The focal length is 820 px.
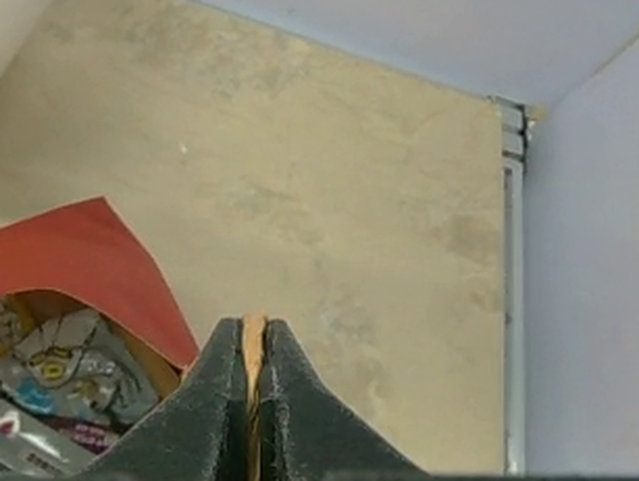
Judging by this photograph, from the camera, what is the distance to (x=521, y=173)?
788mm

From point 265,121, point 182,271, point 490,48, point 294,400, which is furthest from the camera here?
point 490,48

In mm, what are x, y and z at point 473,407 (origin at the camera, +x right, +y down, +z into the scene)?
(119, 130, 645)

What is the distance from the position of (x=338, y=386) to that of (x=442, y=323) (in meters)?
0.110

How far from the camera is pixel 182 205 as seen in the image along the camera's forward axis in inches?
24.26

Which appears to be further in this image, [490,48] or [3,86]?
[490,48]

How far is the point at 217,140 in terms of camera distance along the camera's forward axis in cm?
65.2

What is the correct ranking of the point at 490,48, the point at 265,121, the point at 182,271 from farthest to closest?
the point at 490,48
the point at 265,121
the point at 182,271

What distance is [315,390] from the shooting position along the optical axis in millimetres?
108

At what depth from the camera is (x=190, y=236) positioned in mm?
608

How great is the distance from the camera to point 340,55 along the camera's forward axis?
738 millimetres

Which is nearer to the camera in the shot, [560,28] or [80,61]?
[80,61]

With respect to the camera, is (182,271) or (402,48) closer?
(182,271)

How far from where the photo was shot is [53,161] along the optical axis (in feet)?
1.935

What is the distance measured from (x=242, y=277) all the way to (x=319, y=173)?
12.0 cm

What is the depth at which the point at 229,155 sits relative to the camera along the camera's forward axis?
651 mm

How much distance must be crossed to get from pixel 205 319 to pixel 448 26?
0.341m

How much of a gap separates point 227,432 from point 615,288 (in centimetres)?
60.5

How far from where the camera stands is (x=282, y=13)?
720 mm

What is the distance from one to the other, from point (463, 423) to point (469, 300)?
0.104m

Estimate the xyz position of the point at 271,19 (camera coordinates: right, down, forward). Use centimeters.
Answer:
(-4.3, -19.4, 72.1)

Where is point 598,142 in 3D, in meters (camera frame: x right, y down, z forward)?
(0.239, -0.084, 0.724)

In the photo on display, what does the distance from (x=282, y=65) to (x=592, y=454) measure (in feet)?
1.309
